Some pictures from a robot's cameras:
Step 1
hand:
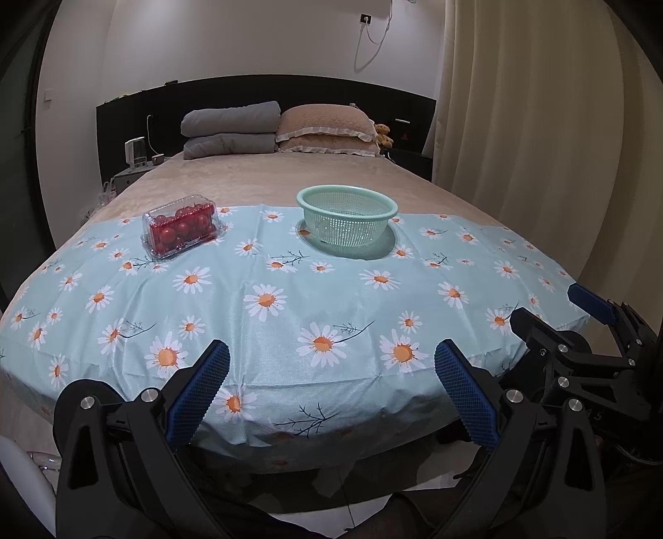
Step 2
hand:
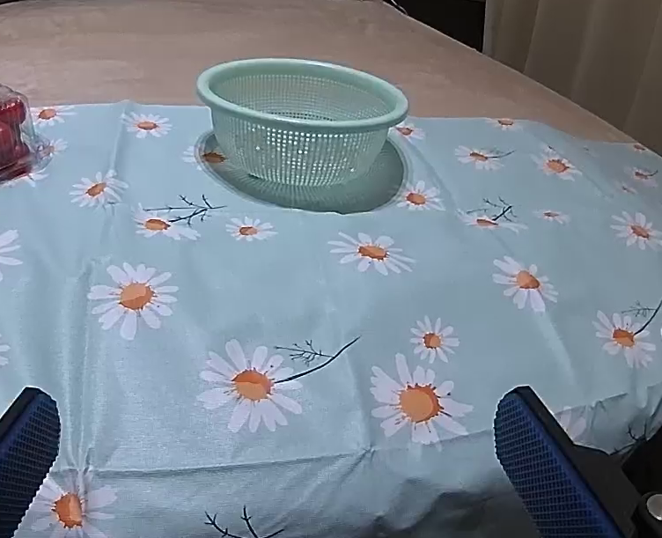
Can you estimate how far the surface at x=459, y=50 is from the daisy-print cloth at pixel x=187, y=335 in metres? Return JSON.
{"estimate_m": 1.074}
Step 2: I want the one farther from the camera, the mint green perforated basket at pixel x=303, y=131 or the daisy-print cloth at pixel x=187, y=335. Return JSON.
{"estimate": "mint green perforated basket"}
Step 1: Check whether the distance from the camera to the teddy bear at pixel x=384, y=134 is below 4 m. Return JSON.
{"estimate": true}
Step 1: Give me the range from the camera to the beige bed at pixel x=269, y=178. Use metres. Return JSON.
{"estimate_m": 0.863}
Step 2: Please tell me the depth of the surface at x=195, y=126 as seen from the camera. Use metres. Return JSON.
{"estimate_m": 0.574}
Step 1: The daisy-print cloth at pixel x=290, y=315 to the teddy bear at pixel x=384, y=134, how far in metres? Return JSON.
{"estimate_m": 1.984}
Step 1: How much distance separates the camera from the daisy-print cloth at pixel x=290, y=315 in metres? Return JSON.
{"estimate_m": 0.328}
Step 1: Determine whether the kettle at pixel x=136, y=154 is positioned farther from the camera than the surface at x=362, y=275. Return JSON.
{"estimate": true}
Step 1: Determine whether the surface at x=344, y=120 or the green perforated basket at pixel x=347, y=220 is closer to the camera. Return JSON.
{"estimate": "green perforated basket at pixel x=347, y=220"}
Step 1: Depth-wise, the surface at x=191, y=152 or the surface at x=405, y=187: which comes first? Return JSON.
{"estimate": "surface at x=405, y=187"}
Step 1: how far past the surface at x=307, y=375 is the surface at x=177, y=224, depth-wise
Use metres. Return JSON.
{"estimate_m": 0.147}
